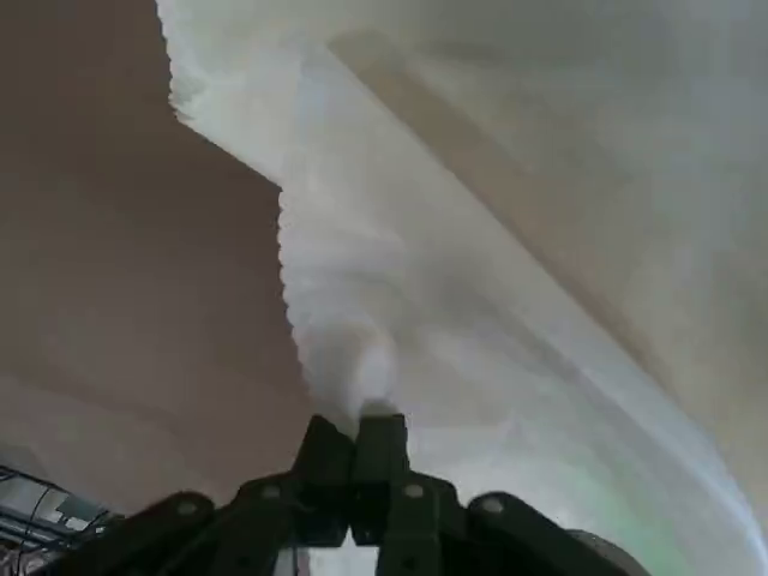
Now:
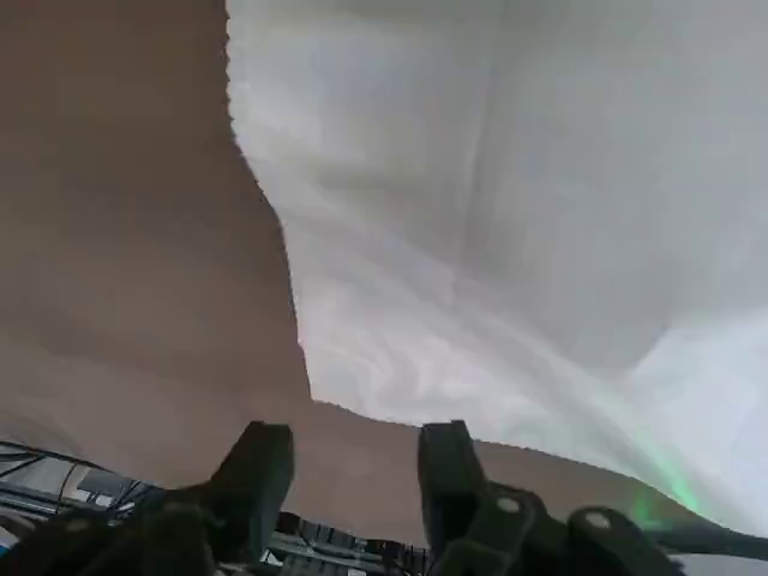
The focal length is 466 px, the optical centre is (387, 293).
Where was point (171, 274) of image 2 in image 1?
[117, 333]
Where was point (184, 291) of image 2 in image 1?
[127, 347]
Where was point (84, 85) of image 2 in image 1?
[51, 205]
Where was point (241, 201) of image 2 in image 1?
[163, 289]
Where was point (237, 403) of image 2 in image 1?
[176, 440]
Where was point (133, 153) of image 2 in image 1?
[85, 249]
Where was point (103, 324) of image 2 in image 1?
[66, 366]
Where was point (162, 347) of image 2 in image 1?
[114, 388]
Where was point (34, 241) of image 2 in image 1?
[13, 299]
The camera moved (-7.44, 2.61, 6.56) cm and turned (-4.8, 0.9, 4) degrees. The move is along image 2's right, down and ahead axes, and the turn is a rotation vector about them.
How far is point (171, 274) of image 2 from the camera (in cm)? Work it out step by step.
In image 1: (117, 333)
Lens distortion: small
Corrected for the turn = (117, 333) rotated by (4.8, -0.9, -4) degrees = (111, 313)
Disparity in x = 111 − 171 = -60 px
Pixels from centre = 111 − 387 = -276 px
Depth = (focal length × move right − pixels from centre × move ahead) ÷ disparity = (466 × (-7.44) − (-276) × 6.56) ÷ (-60) = (-3467.04 − (-1810.56)) ÷ (-60) = -1656.48 ÷ (-60) = 27.6 cm
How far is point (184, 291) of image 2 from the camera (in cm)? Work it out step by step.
In image 1: (127, 347)
Lens distortion: small
Corrected for the turn = (127, 347) rotated by (4.8, -0.9, -4) degrees = (122, 326)
Disparity in x = 122 − 184 = -62 px
Pixels from centre = 122 − 387 = -265 px
Depth = (focal length × move right − pixels from centre × move ahead) ÷ disparity = (466 × (-7.44) − (-265) × 6.56) ÷ (-62) = (-3467.04 − (-1738.4)) ÷ (-62) = -1728.64 ÷ (-62) = 27.9 cm
